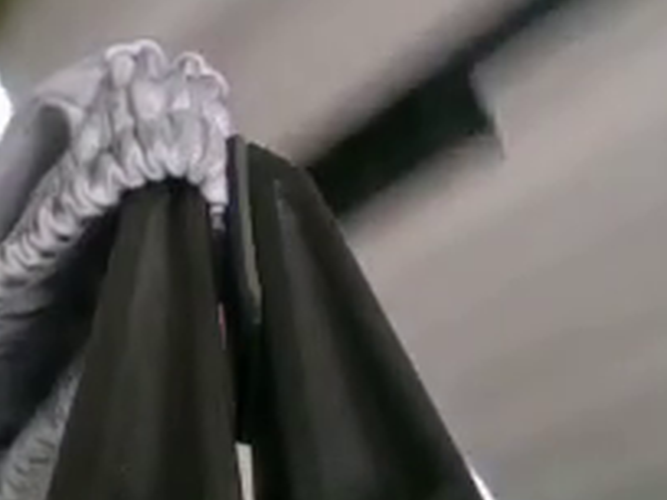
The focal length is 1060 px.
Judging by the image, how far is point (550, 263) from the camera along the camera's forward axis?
122.7 cm

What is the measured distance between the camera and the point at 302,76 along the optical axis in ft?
3.703

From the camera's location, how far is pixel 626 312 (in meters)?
1.245

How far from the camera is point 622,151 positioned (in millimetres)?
1123

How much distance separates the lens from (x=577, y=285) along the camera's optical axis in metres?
1.238

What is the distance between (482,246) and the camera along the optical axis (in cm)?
123.4

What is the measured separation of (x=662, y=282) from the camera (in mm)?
1210

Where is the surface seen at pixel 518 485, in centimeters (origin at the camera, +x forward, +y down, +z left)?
(147.1, 30.6, -23.2)

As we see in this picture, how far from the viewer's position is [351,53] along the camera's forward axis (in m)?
1.102

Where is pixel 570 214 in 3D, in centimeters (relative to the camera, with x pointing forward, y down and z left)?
(118.2, -4.0, -24.1)

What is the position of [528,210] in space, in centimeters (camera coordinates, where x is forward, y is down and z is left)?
(119.2, -4.4, -20.1)

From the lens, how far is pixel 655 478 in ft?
4.648
